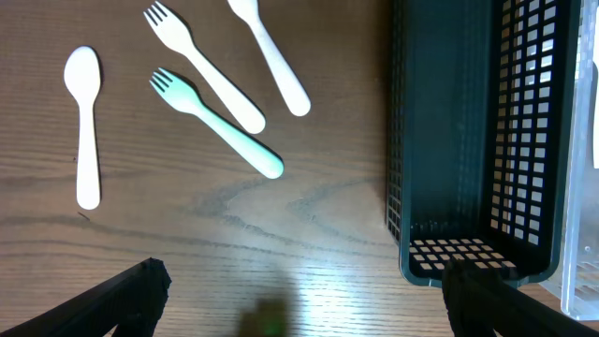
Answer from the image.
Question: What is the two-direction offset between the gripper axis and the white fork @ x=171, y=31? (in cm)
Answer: The alignment correction needed for the white fork @ x=171, y=31 in the gripper's own frame is 13 cm to the left and 6 cm up.

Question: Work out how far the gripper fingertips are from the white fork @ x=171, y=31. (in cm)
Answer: The separation between the fingertips and the white fork @ x=171, y=31 measures 28 cm.

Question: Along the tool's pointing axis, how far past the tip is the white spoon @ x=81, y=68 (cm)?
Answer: Along where the gripper points, the separation between its tips and the white spoon @ x=81, y=68 is 23 cm.

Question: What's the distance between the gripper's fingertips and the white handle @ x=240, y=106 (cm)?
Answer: The Euclidean distance from the gripper fingertips to the white handle @ x=240, y=106 is 23 cm.

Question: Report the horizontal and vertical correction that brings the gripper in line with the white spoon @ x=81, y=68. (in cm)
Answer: The gripper is lined up with the white spoon @ x=81, y=68 once it moves 21 cm to the left and 3 cm up.

